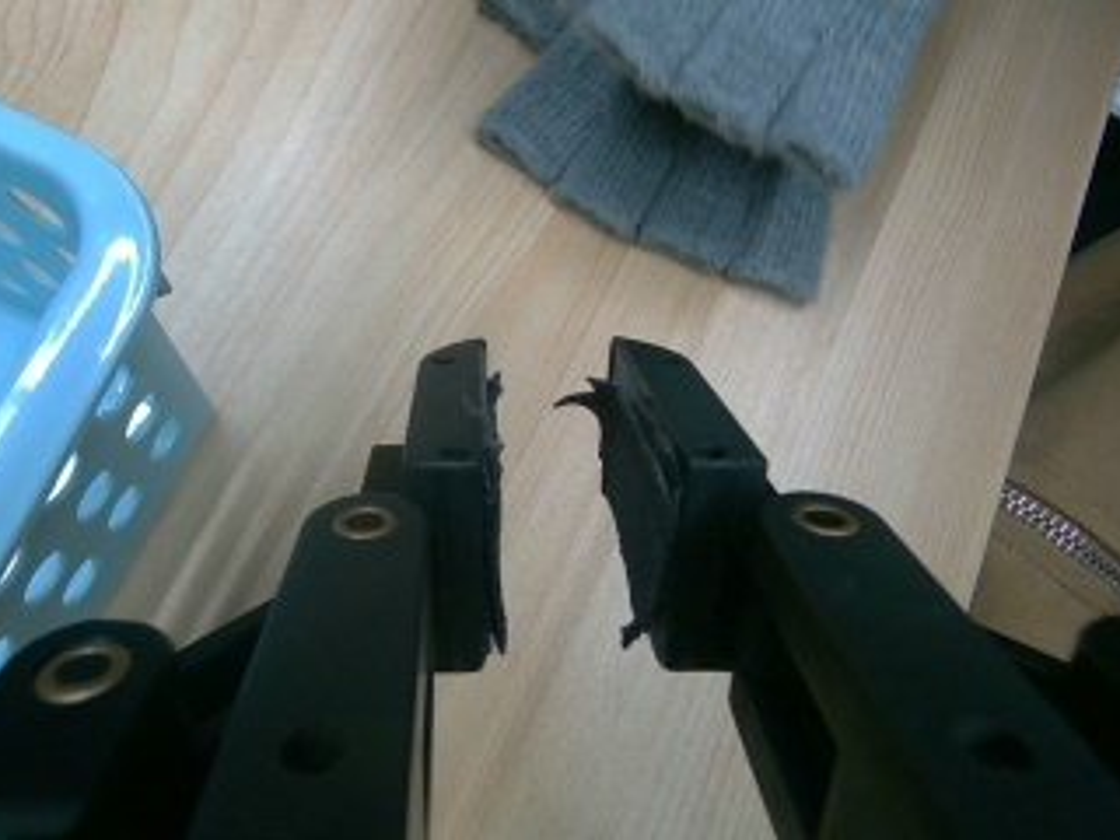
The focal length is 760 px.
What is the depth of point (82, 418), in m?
0.087
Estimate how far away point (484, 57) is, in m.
0.205
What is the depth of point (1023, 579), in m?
0.192
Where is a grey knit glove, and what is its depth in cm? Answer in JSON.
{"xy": [715, 204], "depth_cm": 19.6}
